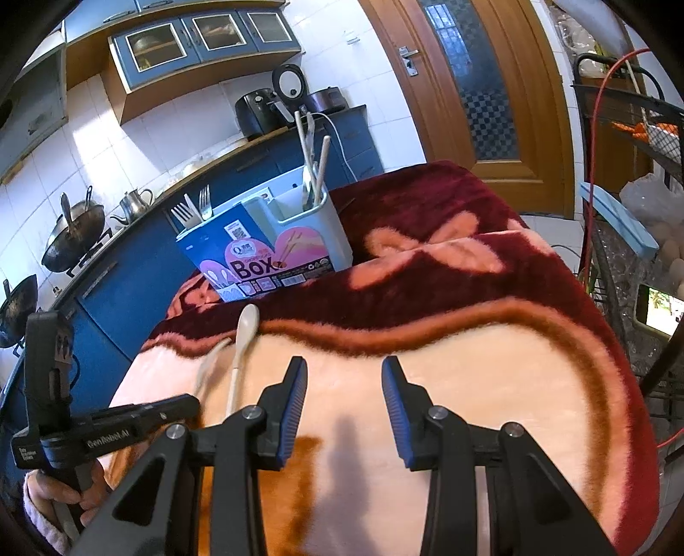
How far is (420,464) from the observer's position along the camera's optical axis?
0.215ft

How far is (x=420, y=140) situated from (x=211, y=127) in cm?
115.7

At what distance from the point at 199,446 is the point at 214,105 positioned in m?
1.636

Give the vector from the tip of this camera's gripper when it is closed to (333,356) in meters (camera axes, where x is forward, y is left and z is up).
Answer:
(0.060, 0.008, -0.007)

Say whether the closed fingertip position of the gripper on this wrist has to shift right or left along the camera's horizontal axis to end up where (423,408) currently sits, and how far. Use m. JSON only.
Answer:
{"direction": "right", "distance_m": 0.027}

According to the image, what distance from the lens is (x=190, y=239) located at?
0.845 feet

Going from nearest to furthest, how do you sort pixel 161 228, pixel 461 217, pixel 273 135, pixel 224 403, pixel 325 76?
pixel 224 403 < pixel 461 217 < pixel 161 228 < pixel 273 135 < pixel 325 76

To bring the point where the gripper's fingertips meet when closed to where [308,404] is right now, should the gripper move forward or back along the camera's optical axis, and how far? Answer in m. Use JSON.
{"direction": "forward", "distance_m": 0.036}

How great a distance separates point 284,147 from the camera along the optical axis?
92.5cm

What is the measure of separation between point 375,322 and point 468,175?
0.308 metres

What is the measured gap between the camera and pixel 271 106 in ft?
3.246

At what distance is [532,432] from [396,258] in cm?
19.3

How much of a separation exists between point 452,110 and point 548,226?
2.566 feet

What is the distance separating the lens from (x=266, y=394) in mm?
90

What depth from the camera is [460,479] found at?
1.99 inches

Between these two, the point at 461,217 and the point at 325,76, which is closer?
the point at 461,217

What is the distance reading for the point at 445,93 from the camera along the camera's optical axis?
952 mm

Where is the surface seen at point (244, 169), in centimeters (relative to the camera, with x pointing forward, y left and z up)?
(80.9, 34.9, 45.6)

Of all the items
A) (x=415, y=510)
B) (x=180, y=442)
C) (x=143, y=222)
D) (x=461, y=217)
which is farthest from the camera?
(x=143, y=222)

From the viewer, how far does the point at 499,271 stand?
18.4 cm

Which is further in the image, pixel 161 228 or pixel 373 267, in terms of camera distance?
pixel 161 228

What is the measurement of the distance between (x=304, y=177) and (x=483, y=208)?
212mm

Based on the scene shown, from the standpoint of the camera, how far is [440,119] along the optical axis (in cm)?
107.8

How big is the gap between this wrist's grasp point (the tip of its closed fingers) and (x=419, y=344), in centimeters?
6.3

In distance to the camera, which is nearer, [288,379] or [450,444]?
[450,444]

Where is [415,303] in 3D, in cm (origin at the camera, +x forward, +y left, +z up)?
(19.7, -5.6, -0.5)

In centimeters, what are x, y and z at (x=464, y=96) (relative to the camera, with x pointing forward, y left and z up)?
(91.5, -60.7, 99.7)
